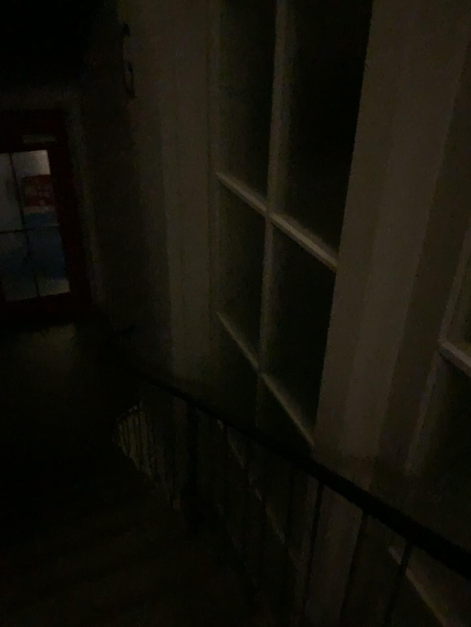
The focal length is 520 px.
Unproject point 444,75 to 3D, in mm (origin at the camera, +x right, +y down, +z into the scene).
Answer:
(470, -519, 1171)

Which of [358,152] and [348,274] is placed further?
[348,274]

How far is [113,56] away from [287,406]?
8.79ft

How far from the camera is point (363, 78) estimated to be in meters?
1.19

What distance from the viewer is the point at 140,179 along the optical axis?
3.47m

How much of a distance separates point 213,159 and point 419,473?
6.08ft

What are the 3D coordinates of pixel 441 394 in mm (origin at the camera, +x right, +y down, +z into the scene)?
(609, 258, 1535)

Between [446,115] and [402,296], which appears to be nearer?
[446,115]

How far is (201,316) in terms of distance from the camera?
129 inches

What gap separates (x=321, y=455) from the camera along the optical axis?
1849 mm

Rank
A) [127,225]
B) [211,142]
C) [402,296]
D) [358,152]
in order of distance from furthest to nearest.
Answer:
[127,225], [211,142], [402,296], [358,152]

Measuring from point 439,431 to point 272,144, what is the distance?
1236 millimetres

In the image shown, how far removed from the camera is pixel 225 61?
255 centimetres

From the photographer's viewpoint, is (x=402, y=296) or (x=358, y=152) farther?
(x=402, y=296)

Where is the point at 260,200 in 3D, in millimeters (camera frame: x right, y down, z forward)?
(118, -491, 2416)

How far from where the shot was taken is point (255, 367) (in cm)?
274

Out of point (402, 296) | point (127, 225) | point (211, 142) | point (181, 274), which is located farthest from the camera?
point (127, 225)

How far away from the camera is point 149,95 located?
262cm

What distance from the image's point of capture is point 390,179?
1.25 m

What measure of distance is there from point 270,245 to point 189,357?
56.0 inches

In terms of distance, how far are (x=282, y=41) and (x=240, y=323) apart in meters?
1.69

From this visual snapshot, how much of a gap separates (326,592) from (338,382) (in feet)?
3.51

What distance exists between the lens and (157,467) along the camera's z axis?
10.7 ft
